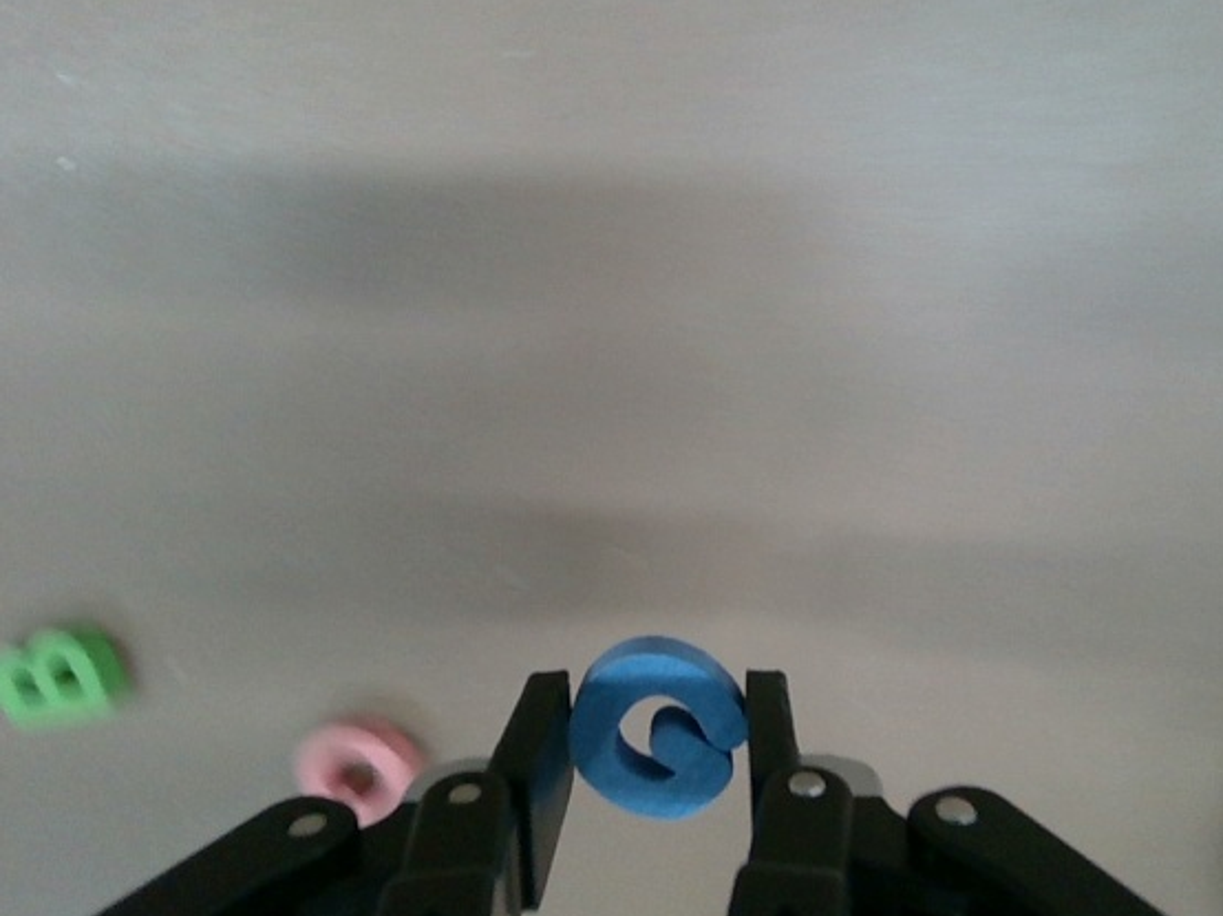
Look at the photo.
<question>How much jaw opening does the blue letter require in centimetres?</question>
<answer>2.9 centimeters</answer>
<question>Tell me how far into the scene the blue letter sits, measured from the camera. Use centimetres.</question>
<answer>15.2 centimeters</answer>
